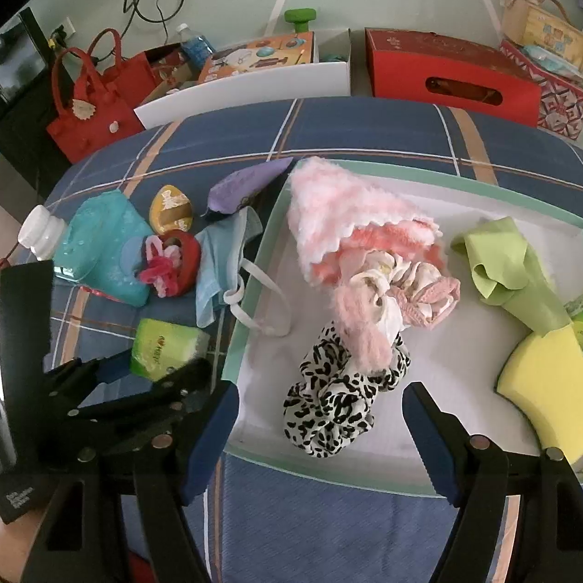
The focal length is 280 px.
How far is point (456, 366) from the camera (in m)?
0.17
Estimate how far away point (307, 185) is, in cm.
15.6
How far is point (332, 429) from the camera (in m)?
0.15
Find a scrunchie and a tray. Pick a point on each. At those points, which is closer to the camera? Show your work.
Scrunchie: pixel (336, 399), depth: about 14.6 cm
Tray: pixel (405, 178), depth: about 21.6 cm
Compare the depths: 14.6 < 21.6
Closer: scrunchie
